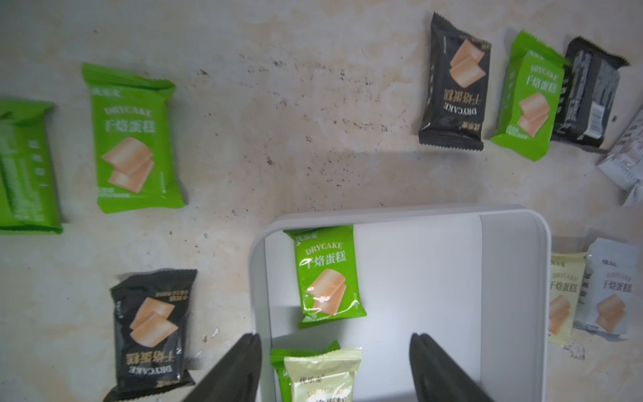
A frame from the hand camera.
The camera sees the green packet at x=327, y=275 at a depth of 150mm.
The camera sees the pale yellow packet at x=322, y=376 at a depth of 147mm.
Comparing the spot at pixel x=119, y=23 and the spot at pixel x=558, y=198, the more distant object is the spot at pixel x=558, y=198.
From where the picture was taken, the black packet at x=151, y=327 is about 155mm away.
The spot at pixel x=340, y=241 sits 153mm from the camera.
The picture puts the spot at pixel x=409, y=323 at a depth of 187mm.
